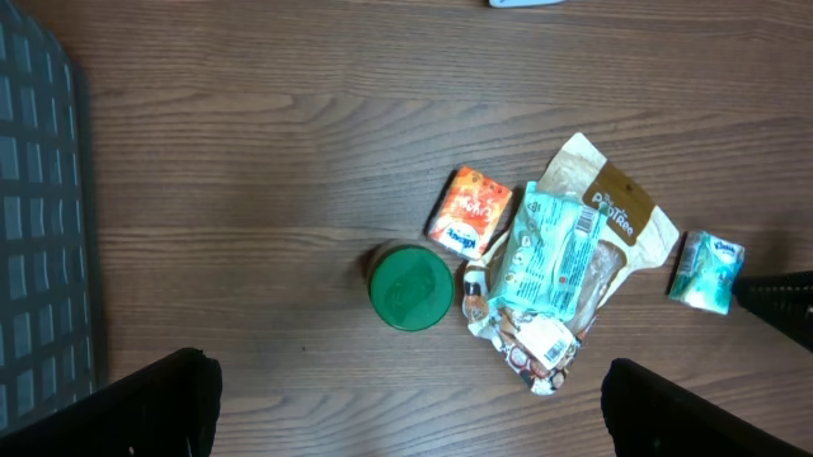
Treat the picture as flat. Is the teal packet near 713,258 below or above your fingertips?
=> above
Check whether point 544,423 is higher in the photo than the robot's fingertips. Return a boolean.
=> false
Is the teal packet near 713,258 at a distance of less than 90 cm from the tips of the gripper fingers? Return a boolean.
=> true
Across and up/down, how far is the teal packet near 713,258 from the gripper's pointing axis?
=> right by 30.7 cm, down by 13.5 cm
